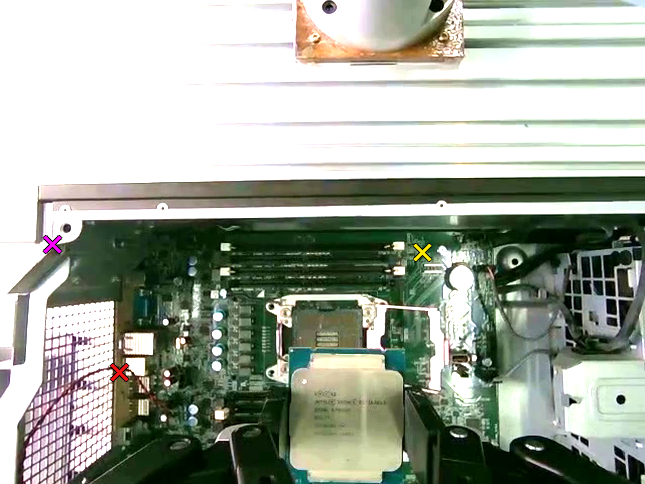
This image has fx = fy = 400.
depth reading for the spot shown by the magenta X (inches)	7.9
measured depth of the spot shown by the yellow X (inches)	13.5
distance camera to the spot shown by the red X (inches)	12.1
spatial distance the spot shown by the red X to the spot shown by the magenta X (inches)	5.8
